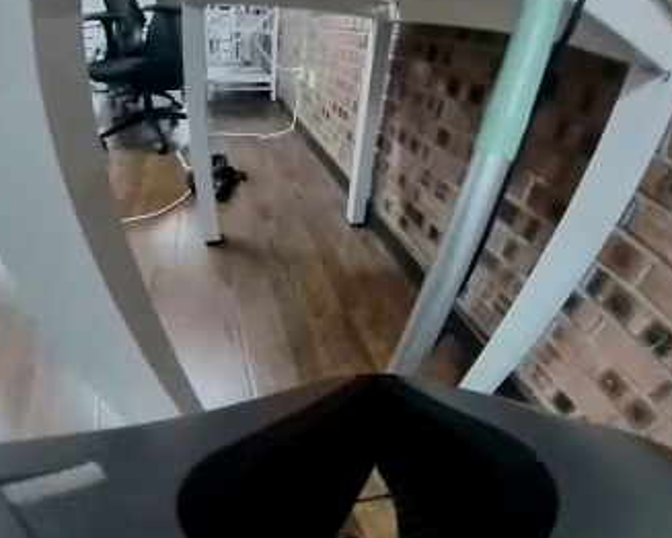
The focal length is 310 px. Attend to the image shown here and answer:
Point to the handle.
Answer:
[498,138]

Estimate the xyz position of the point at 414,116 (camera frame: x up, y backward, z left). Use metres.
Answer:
(0.404, -0.737, -0.203)

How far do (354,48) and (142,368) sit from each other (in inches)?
47.19

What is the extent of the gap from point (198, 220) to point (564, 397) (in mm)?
1164

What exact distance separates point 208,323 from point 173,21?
147.2cm

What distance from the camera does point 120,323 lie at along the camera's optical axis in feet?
0.53

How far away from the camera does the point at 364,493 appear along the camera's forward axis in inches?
19.78

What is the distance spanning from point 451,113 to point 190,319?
0.80m

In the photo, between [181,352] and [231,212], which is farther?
[231,212]

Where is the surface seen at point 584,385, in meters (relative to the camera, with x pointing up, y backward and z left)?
(-0.217, -0.429, -0.418)

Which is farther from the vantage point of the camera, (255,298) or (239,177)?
(239,177)

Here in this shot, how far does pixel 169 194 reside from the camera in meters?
1.19

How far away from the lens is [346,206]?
121.6 centimetres

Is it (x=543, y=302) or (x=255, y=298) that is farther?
(x=255, y=298)

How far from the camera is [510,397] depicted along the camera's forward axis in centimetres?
59.2

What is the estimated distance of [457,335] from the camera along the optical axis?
73.8cm

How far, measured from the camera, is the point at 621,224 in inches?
12.96

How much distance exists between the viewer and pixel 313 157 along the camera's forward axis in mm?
1576
